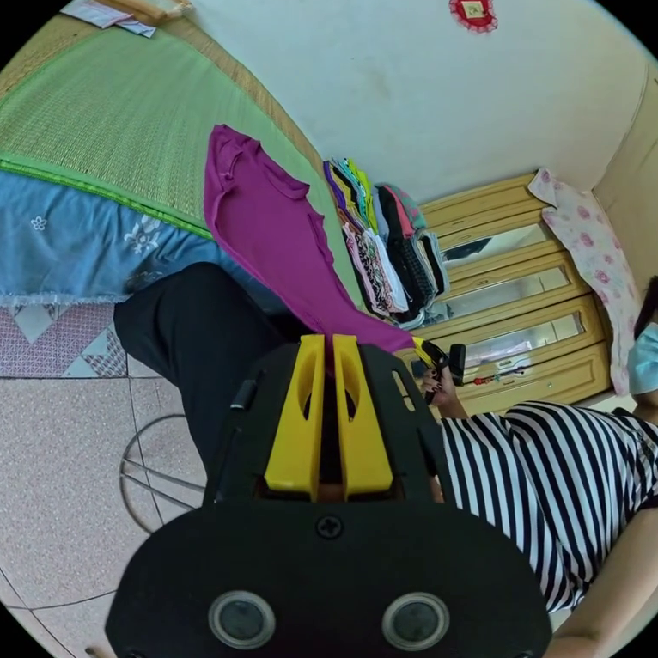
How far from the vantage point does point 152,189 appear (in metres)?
0.248

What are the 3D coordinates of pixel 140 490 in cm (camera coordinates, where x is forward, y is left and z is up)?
(48.4, 56.5, -46.6)

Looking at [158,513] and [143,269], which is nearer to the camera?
[143,269]

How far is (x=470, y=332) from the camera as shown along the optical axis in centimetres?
152.3

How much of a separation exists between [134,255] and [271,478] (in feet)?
1.243

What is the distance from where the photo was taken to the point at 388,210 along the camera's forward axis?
1418 millimetres

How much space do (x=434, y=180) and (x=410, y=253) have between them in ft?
2.420

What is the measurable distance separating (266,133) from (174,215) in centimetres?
58.5

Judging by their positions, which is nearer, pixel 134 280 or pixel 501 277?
pixel 134 280

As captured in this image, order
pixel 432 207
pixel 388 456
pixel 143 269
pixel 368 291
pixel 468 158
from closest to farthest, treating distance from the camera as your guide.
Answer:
pixel 388 456, pixel 143 269, pixel 368 291, pixel 468 158, pixel 432 207

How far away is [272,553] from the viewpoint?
3.8 centimetres

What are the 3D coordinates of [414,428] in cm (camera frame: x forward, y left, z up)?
(7.4, -2.9, -3.3)

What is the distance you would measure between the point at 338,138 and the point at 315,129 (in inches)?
5.77

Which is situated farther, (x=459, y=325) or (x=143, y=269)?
(x=459, y=325)

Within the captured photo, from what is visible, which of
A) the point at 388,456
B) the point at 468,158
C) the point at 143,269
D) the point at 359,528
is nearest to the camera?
the point at 359,528

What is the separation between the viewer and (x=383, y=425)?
0.075 meters

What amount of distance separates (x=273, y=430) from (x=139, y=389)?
0.794 metres

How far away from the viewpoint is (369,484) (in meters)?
0.059

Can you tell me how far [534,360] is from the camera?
130.0cm

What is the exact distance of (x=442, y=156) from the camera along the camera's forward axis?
1.261m

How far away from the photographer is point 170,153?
0.290m

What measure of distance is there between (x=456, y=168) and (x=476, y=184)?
313 mm

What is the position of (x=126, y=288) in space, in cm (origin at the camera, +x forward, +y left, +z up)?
(36.7, 38.7, 8.5)
